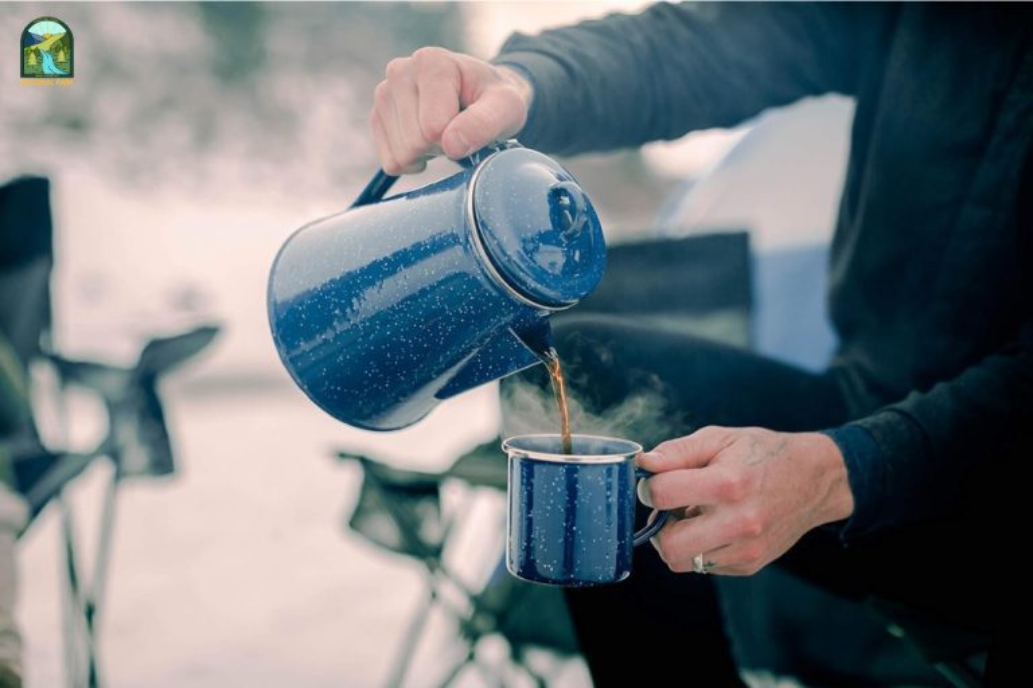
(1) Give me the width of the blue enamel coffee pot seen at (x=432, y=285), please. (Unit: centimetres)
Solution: 14.6 centimetres.
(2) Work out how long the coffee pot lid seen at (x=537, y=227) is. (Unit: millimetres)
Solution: 103 millimetres.
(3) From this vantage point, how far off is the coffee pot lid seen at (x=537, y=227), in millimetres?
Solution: 771 millimetres.
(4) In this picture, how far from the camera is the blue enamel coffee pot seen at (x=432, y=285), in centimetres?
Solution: 79.0 centimetres.
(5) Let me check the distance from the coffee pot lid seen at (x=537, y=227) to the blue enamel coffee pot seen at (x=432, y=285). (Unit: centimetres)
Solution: 7.6 centimetres.
